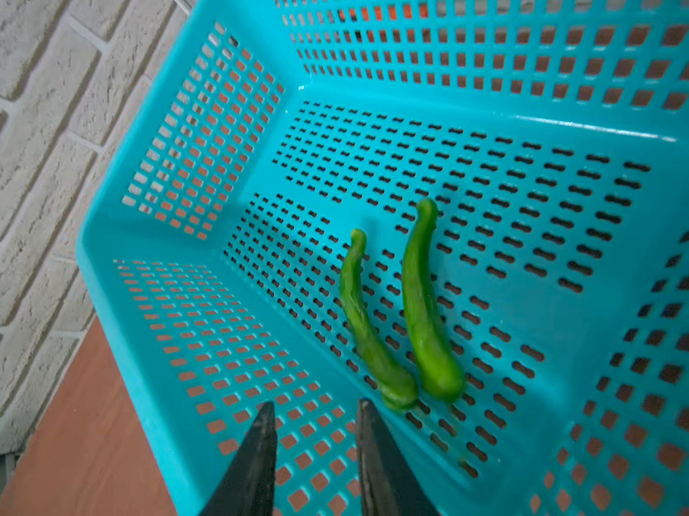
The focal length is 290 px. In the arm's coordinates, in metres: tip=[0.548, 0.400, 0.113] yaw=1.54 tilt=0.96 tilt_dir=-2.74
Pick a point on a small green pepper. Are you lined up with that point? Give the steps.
Small green pepper: pixel (441, 371)
Going straight down, the gripper lands at: (395, 405)
Error right in the picture ≈ 0.027 m
Error up in the picture ≈ 0.016 m
Picture right, in the arm's axes = (cos(yaw), sin(yaw)) = (cos(1.54), sin(1.54)) = (0.031, 1.000)
Picture up, in the arm's axes = (-sin(yaw), cos(yaw)) = (-1.000, 0.031)
Move = error right × picture right + error up × picture up = 0.027 × (0.031, 1.000) + 0.016 × (-1.000, 0.031) = (-0.015, 0.027) m
Goal = tip + move = (0.548, 0.400) + (-0.015, 0.027) = (0.533, 0.427) m
Distance to move = √((-0.015)² + 0.027²) = 0.031 m
Lined up (within 0.02 m)? 0.031 ≥ 0.02, so no
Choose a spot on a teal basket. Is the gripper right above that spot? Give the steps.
Teal basket: pixel (561, 117)
Going straight down, the gripper lands at: (395, 405)
Error right in the picture ≈ 0.104 m
Error up in the picture ≈ 0.138 m
Picture right, in the arm's axes = (cos(yaw), sin(yaw)) = (cos(1.54), sin(1.54)) = (0.031, 1.000)
Picture up, in the arm's axes = (-sin(yaw), cos(yaw)) = (-1.000, 0.031)
Move = error right × picture right + error up × picture up = 0.104 × (0.031, 1.000) + 0.138 × (-1.000, 0.031) = (-0.135, 0.108) m
Goal = tip + move = (0.548, 0.400) + (-0.135, 0.108) = (0.413, 0.508) m
Distance to move = √((-0.135)² + 0.108²) = 0.173 m
Lined up (within 0.02 m)? 0.173 ≥ 0.02, so no
